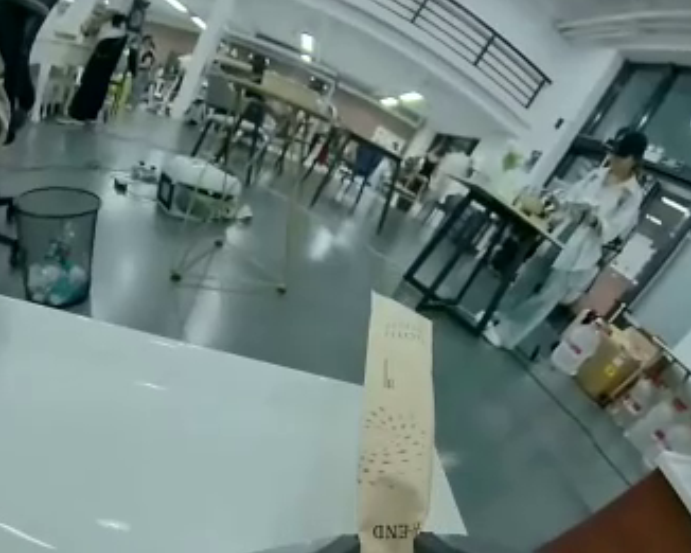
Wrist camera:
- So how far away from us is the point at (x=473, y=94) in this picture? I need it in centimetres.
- Close to 515 centimeters.
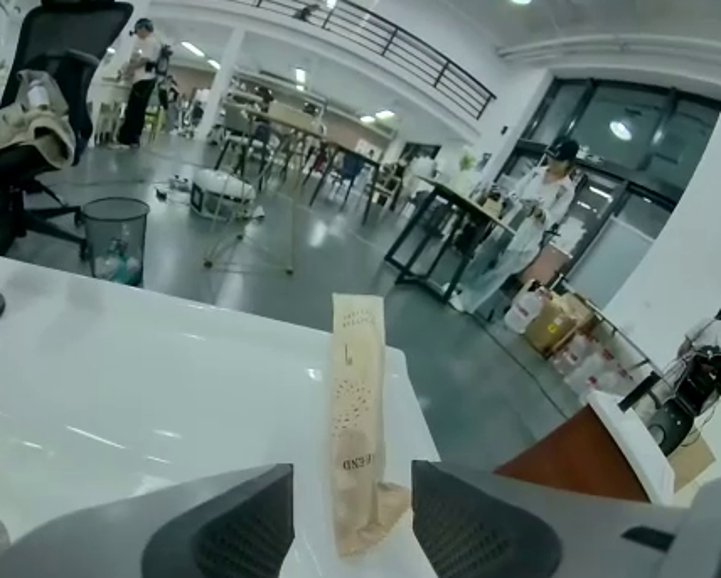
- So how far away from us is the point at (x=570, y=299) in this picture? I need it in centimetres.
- Close to 243 centimeters.
